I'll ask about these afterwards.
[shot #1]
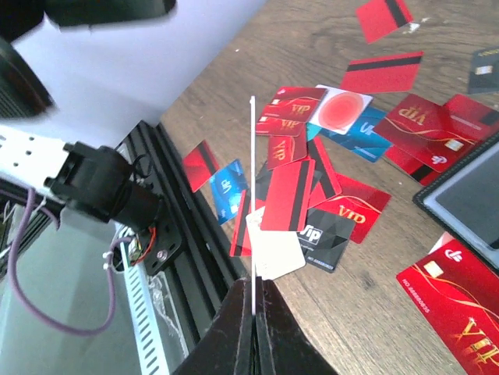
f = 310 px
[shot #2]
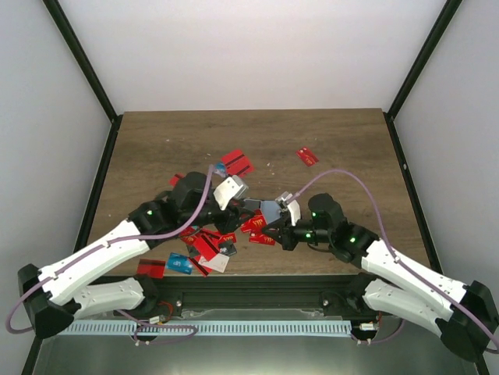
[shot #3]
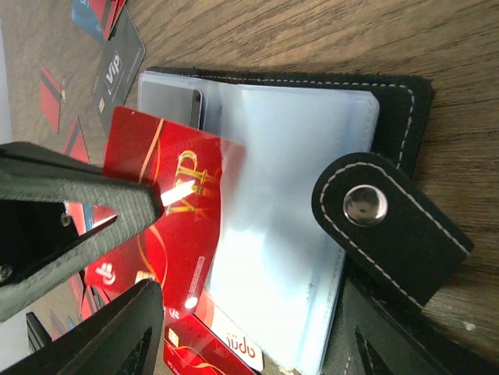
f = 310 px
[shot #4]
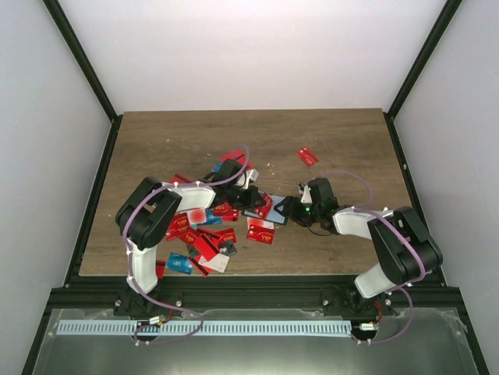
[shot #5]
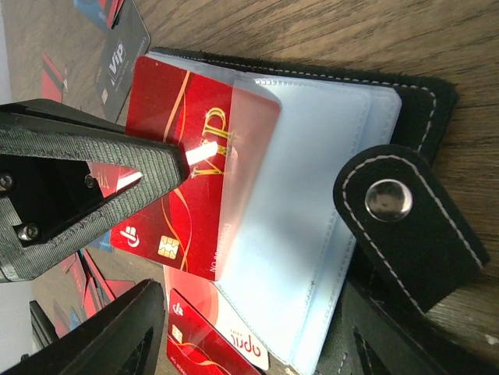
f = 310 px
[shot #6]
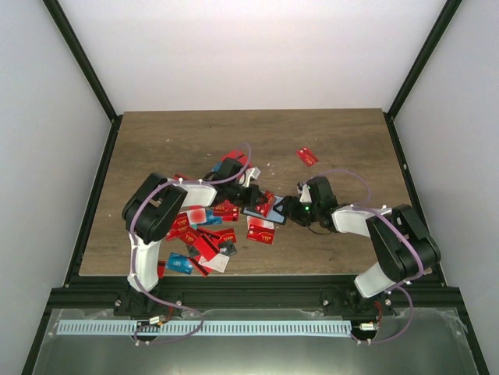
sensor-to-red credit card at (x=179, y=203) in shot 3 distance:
12.6 cm
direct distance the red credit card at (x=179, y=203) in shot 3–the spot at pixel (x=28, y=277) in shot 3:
6.6 cm
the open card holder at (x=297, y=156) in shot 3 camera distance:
9.7 cm
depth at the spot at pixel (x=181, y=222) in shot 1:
42.7 cm
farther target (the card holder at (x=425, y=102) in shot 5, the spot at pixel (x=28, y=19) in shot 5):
the spot at pixel (x=28, y=19) in shot 5
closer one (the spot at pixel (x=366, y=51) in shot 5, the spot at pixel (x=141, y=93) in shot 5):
the spot at pixel (x=366, y=51) in shot 5
